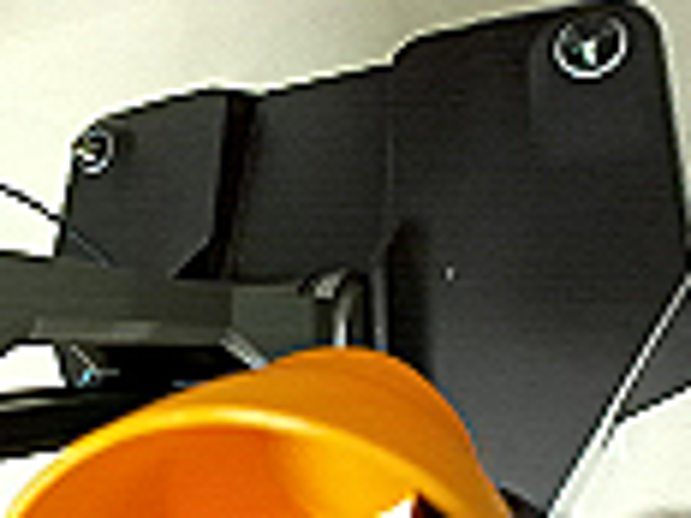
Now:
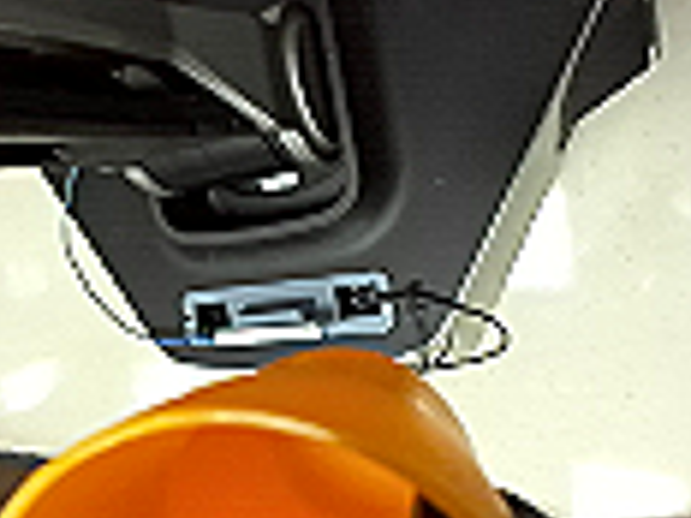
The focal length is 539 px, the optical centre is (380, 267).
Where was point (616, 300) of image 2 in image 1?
out of view
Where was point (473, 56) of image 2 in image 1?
[522, 355]
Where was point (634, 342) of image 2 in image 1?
out of view
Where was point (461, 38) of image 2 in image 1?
[511, 334]
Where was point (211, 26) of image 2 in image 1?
[265, 304]
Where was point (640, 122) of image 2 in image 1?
[677, 411]
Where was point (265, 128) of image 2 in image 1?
hidden
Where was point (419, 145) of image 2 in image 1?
hidden
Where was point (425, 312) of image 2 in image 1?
out of view
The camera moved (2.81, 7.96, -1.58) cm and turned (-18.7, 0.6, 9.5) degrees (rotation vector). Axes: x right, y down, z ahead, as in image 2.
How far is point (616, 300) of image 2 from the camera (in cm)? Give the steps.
Same point in image 1: out of view, so can't triangulate
Depth by eye: about 72.3 cm
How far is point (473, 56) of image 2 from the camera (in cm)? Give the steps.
Same point in image 1: (522, 355)
Lens distortion: small
With the camera's turn undone = (522, 355) rotated by (18.7, -0.6, -9.5) degrees = (515, 154)
Parallax in y = 154 - 56 = 98 px
Pixels from centre = 154 - 267 = -113 px
Depth = (focal length * move down - pixels from centre * move ahead) / parallax = (539 * 7.96 - (-113) * (-1.58)) / 98 = (4290.44 - 178.54) / 98 = 4111.9 / 98 = 42.0 cm
